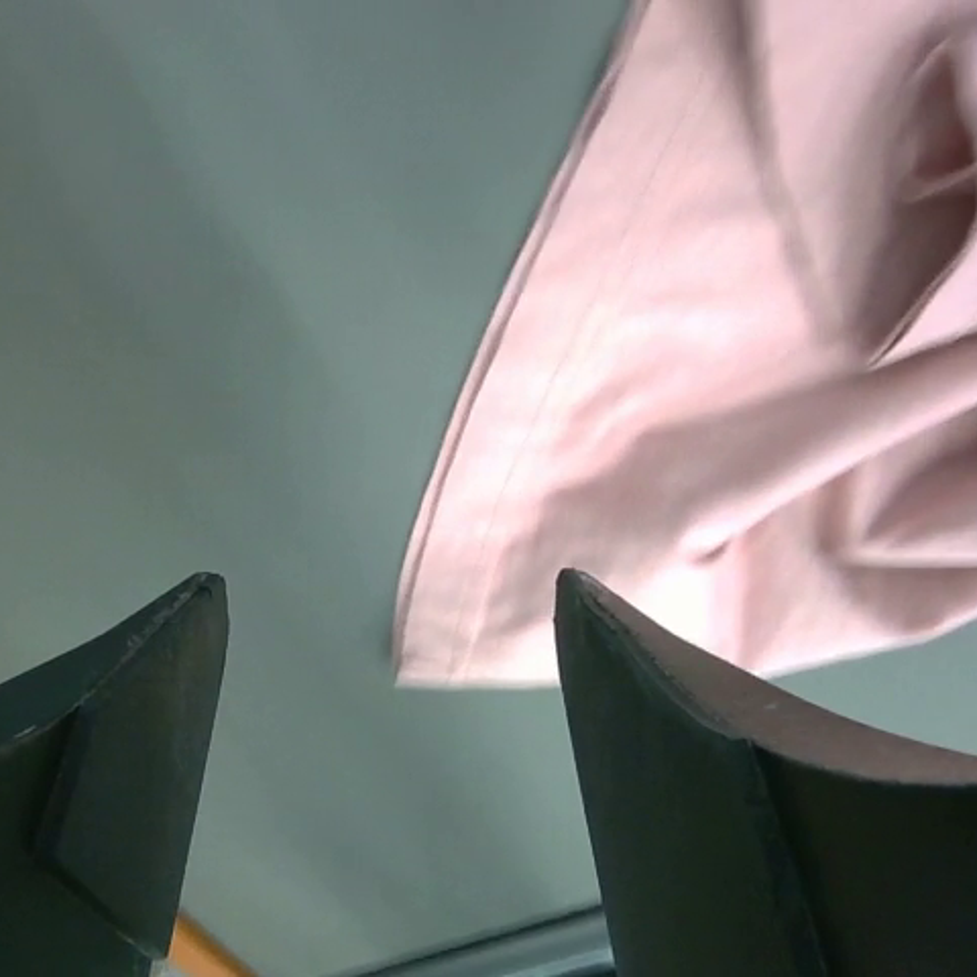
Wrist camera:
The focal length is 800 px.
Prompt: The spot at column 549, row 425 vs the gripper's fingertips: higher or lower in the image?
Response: higher

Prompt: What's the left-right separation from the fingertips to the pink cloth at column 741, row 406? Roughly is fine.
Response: right 4 inches

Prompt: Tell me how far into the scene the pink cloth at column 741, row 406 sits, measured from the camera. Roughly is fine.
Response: roughly 9 inches

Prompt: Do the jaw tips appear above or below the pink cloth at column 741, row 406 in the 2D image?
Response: below

